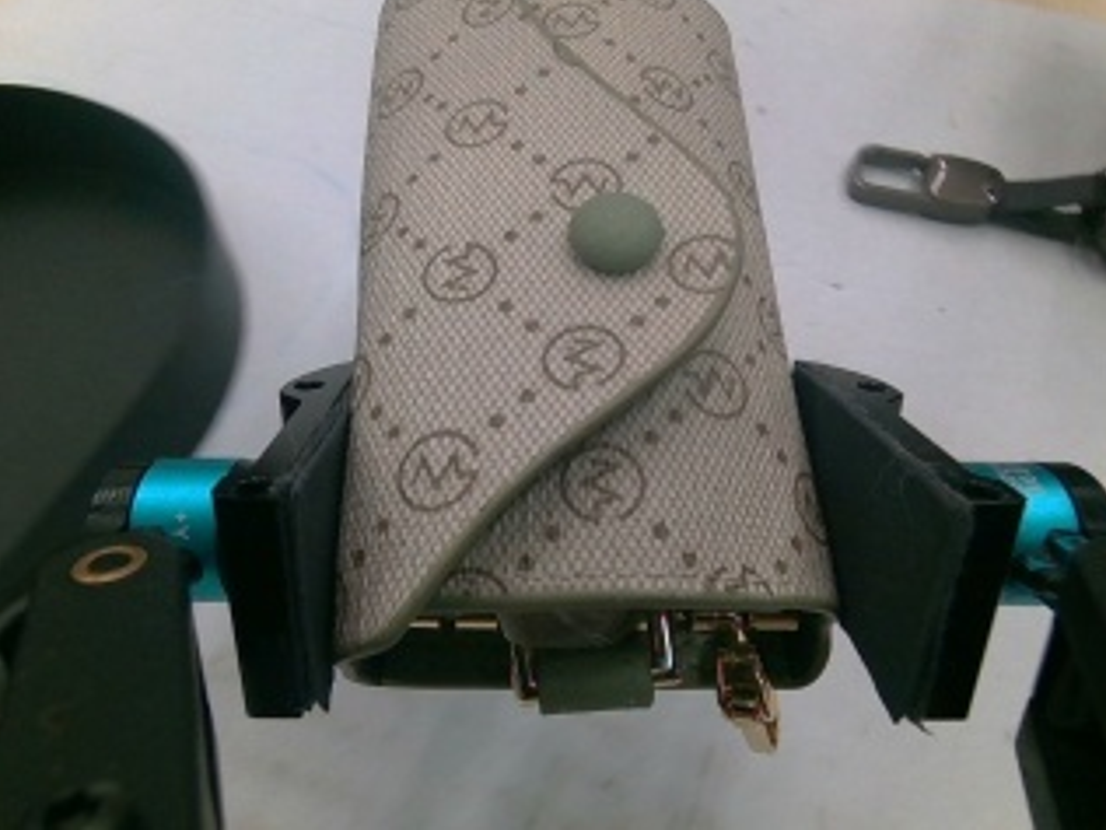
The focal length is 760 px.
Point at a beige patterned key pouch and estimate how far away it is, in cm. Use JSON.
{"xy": [579, 492], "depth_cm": 7.4}
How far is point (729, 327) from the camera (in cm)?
8.4
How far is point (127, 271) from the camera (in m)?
0.202
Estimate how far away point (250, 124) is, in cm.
26.9
